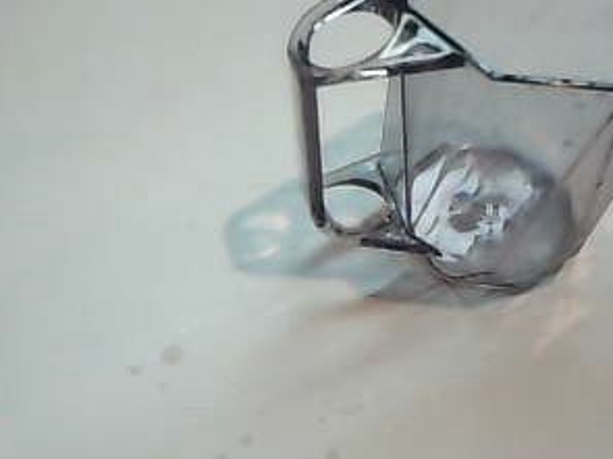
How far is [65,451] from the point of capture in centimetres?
27.1

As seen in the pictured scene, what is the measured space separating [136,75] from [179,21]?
3.3 centimetres

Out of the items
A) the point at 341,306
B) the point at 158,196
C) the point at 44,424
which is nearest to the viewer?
the point at 44,424

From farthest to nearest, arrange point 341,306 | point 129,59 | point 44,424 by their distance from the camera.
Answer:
point 129,59
point 341,306
point 44,424

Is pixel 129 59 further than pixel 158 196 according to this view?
Yes

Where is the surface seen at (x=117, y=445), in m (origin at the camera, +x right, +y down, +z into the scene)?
(-0.054, 0.062, 0.272)

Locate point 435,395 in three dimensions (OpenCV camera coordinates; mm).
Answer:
(39, 50, 284)

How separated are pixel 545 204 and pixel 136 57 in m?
0.172

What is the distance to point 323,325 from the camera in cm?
29.7

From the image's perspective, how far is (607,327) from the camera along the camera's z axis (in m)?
0.300

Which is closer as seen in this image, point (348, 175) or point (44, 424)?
point (44, 424)

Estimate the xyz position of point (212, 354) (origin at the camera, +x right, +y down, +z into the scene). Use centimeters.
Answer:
(-2.9, 3.8, 29.0)

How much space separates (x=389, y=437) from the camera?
0.276 m

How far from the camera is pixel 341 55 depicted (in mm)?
366

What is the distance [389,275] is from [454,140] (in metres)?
0.069

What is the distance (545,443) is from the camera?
10.90 inches

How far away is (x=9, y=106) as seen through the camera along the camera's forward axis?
1.130ft

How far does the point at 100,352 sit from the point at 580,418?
0.145 meters

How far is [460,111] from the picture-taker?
0.790 feet

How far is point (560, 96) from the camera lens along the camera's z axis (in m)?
0.228

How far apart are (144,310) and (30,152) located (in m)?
0.079

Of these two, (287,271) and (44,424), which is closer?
(44,424)

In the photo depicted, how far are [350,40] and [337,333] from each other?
0.430ft
